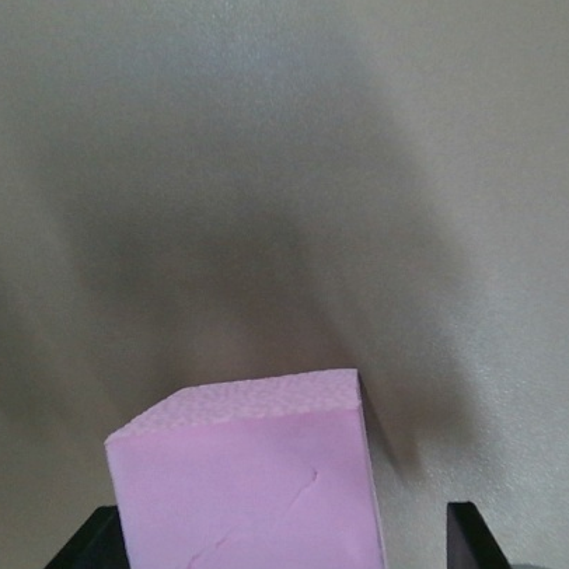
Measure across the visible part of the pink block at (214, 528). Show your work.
Actual size ~ 5.9 cm
Endpoints: (127, 541), (374, 506)
Size in pixels = sqrt((374 - 127)**2 + (541 - 506)**2) = 249 px
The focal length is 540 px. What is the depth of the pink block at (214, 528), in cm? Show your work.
Depth = focal length * actual size / size in pixels = 540 * 5.9 / 249 = 12.8 cm
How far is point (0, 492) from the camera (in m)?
0.189
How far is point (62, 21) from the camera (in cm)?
17.9
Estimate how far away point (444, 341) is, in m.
0.178
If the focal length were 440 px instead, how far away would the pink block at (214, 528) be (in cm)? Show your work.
Depth = focal length * actual size / size in pixels = 440 * 5.9 / 249 = 10.4 cm
